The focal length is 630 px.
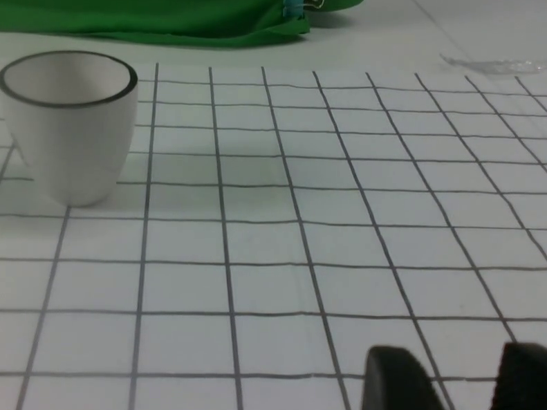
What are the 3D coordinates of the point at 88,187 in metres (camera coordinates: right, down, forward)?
(-0.111, -0.010, 0.370)

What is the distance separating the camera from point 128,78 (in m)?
0.366

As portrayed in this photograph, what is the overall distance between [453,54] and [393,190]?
0.940 ft

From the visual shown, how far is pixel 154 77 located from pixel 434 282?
31.3 cm

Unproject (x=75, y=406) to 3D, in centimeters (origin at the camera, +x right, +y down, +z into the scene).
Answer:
(-8.7, 8.9, 26.8)

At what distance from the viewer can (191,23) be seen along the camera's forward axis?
0.617 m

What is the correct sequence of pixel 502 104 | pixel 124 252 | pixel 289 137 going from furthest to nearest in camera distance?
pixel 502 104
pixel 289 137
pixel 124 252

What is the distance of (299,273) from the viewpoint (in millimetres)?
360

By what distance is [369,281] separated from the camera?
36.2 centimetres

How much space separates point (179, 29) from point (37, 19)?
134 millimetres

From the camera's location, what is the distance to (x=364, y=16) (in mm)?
743

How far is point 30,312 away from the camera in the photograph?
309mm

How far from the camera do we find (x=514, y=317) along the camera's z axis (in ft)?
1.153

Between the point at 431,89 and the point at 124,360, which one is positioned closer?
the point at 124,360

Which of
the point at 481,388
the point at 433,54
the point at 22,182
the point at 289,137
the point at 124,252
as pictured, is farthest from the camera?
the point at 433,54

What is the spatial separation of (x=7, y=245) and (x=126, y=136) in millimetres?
92

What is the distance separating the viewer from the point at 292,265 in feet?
1.199

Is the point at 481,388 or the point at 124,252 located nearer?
the point at 481,388

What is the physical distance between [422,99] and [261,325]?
0.326 metres

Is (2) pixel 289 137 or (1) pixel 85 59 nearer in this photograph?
(1) pixel 85 59

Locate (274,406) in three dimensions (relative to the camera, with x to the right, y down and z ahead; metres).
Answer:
(0.000, 0.091, 0.282)

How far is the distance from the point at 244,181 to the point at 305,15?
0.957 ft

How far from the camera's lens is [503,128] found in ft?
1.780
